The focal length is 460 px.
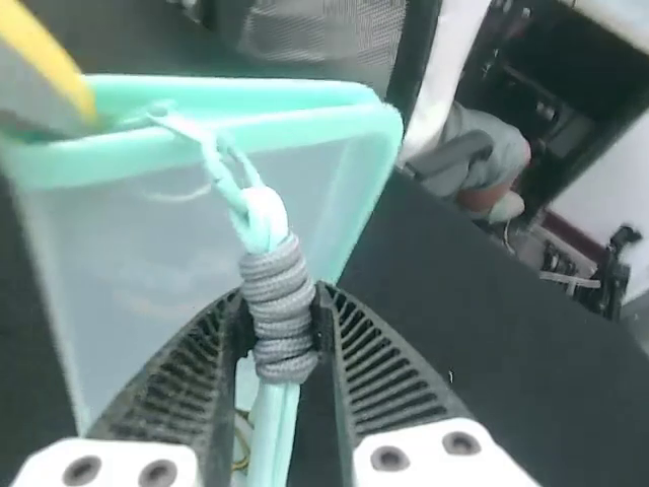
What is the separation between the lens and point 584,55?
65.56 inches

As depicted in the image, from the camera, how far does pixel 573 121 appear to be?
75.29 inches

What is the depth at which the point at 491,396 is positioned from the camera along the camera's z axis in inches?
13.83

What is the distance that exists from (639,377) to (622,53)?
62.82 inches

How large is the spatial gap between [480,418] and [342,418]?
290 millimetres

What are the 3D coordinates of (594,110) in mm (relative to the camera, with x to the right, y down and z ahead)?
(1092, -500, 1826)

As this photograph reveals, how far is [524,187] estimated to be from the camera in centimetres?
214.5

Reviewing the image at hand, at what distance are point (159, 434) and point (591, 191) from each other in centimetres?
228.3

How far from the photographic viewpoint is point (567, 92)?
183.1cm

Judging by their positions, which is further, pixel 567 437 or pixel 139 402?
pixel 567 437

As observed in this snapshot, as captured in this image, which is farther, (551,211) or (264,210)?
(551,211)

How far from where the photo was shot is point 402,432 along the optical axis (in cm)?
7.9

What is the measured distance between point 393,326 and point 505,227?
1753 millimetres

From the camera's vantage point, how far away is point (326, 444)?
0.290 m

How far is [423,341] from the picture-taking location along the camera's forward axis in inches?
14.32

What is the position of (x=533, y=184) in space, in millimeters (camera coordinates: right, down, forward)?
(998, -243, 2143)

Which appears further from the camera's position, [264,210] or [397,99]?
[397,99]

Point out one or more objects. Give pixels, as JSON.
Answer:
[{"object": "grey-wrapped pull cord", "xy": [276, 294]}]
